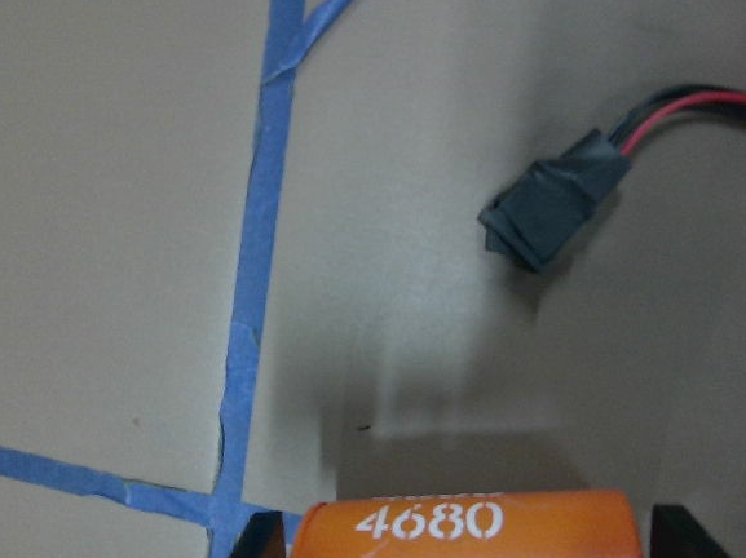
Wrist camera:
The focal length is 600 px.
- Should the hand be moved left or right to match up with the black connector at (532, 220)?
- Right.
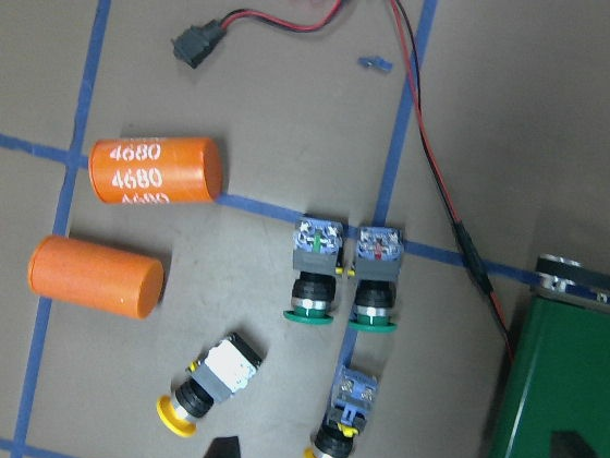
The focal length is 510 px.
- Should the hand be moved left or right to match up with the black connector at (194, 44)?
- Left.
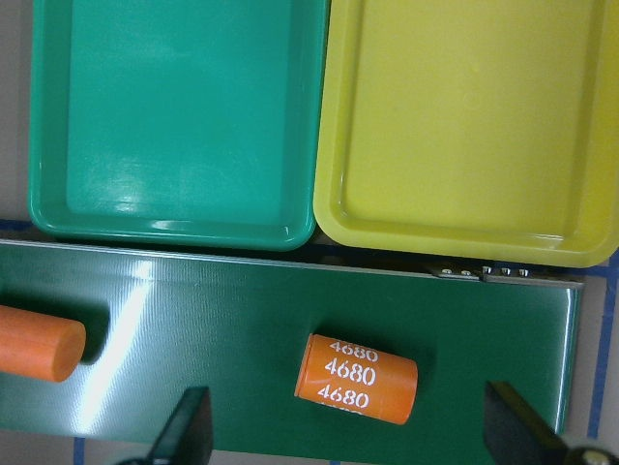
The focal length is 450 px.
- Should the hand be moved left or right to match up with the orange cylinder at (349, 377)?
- Right.
